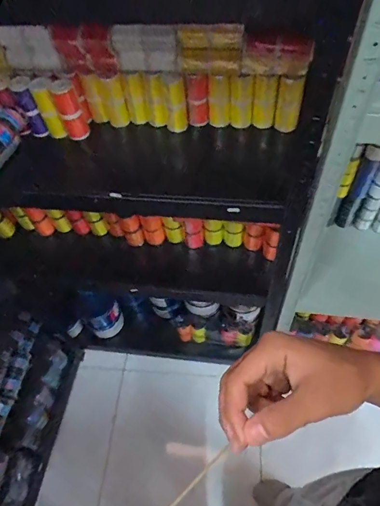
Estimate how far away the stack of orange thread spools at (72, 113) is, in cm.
75.0
